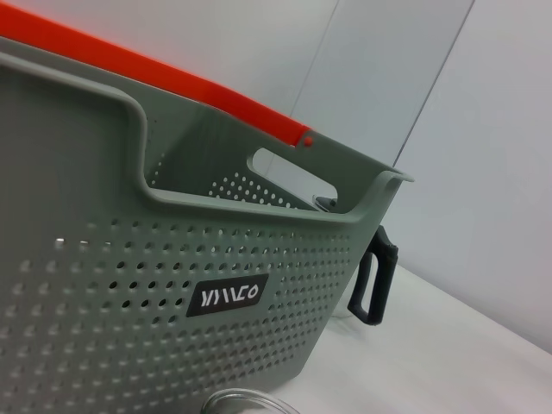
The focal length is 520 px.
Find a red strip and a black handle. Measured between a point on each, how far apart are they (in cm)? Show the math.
Red strip: pixel (21, 26), depth ≈ 40.3 cm
Black handle: pixel (385, 252), depth ≈ 56.5 cm
Difference in the image plane ≈ 36.4 cm
Depth difference = 56.5 - 40.3 = 16.2 cm
Distance = √(difference in the image plane² + depth difference²) = √(36.4² + 16.2²) = 39.8 cm
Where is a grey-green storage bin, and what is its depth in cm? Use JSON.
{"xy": [131, 315], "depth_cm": 25.1}
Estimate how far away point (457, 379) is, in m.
0.596
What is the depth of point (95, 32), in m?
0.450
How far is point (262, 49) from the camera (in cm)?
59.8
